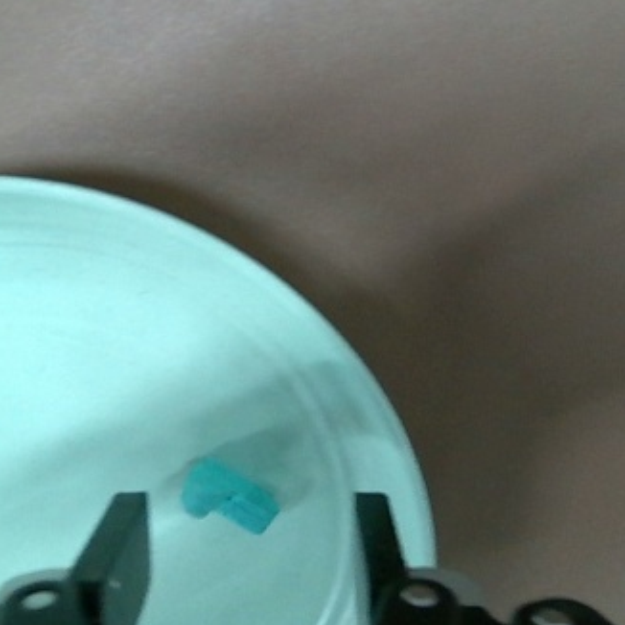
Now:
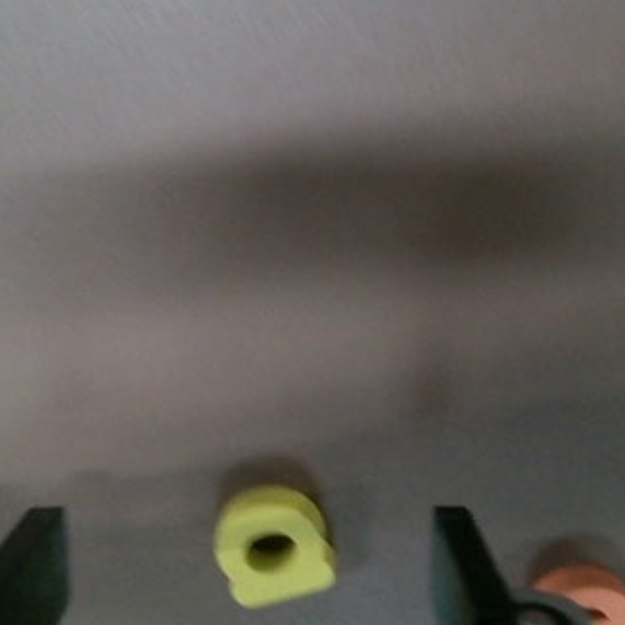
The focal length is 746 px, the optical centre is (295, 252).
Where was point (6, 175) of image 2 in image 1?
out of view
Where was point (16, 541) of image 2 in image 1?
on the gripper
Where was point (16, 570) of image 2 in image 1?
on the gripper
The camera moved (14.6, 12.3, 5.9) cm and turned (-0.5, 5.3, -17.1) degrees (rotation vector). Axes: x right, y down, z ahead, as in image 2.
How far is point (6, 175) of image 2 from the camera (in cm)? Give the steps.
Match in image 1: out of view, so can't triangulate
Estimated depth ≈ 15.1 cm
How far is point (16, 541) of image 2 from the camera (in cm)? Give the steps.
Match in image 1: it moves with the camera, so can't triangulate
Estimated depth ≈ 13.7 cm
